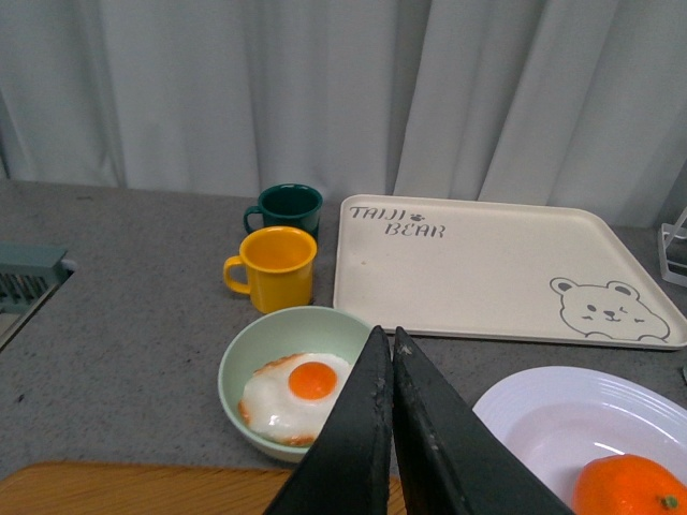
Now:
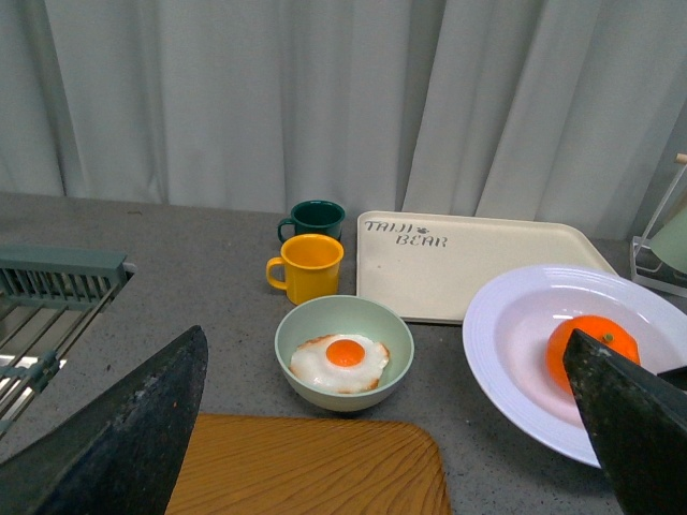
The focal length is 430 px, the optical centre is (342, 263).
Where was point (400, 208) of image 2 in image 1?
[392, 191]
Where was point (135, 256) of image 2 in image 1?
[77, 252]
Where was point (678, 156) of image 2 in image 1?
out of view
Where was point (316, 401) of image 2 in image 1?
[267, 453]
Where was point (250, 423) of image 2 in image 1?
[185, 479]
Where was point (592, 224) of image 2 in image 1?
[614, 209]
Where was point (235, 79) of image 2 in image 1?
[190, 38]
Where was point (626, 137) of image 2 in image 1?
[661, 106]
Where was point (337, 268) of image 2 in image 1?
[309, 268]
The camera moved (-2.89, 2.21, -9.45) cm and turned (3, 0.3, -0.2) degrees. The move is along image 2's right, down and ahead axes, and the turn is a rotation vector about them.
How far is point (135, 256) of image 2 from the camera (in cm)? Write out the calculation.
Same point in image 1: (77, 252)
Lens distortion: small
Without the rotation = (77, 252) rotated by (-3, -0.3, 0.2) degrees = (74, 274)
Shift in x = 74 - 135 = -61 px
Pixels from centre = 74 - 342 = -268 px
Depth = (focal length * move right - pixels from centre * move ahead) / shift = (430 * (-2.89) - (-268) * (-9.45)) / (-61) = (-1242.7 - 2532.6) / (-61) = -3775.3 / (-61) = 61.9 cm
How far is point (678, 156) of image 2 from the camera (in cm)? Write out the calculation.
Same point in image 1: out of view, so can't triangulate
Estimated depth ≈ 59.5 cm
